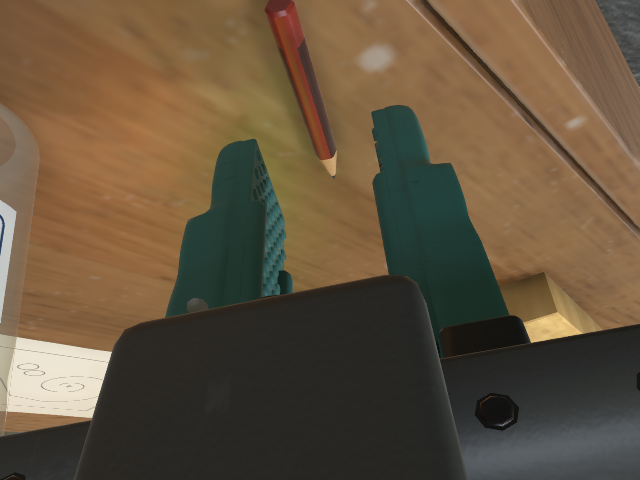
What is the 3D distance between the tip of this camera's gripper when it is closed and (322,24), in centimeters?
3.9

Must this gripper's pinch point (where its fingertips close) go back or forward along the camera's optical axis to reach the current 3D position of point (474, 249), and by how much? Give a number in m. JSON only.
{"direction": "back", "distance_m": 0.057}

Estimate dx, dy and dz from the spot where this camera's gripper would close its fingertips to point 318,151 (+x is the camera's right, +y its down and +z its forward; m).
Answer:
(-0.002, -0.010, 0.038)

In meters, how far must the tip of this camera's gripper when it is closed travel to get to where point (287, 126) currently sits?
0.042

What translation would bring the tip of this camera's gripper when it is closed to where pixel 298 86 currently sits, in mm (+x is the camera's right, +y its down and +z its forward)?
(-7, -25, 10)

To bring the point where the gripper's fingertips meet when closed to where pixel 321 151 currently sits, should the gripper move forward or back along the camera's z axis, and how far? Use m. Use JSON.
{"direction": "forward", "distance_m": 0.038}

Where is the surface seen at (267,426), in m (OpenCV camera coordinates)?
(-0.004, 0.015, 0.047)

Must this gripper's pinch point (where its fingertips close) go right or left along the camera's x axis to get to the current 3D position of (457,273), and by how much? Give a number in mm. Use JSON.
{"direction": "right", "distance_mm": 21}

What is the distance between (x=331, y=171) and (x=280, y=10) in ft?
0.240

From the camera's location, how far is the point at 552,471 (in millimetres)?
60

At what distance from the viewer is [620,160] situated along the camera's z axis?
9.42 inches

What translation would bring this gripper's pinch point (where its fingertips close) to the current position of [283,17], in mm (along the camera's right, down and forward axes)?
(-10, -36, -11)

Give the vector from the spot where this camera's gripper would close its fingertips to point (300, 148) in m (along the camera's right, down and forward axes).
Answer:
(-0.008, -0.013, 0.047)

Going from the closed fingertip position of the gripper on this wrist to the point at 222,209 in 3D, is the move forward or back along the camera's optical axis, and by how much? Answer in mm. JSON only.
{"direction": "back", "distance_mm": 30}

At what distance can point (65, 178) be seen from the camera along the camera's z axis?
0.665ft

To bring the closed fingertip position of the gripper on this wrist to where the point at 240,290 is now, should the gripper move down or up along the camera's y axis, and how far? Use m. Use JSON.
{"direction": "down", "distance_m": 0.028}

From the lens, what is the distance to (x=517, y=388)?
2.69 inches

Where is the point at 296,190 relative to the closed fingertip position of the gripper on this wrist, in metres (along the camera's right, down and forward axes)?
(-0.010, 0.000, 0.069)
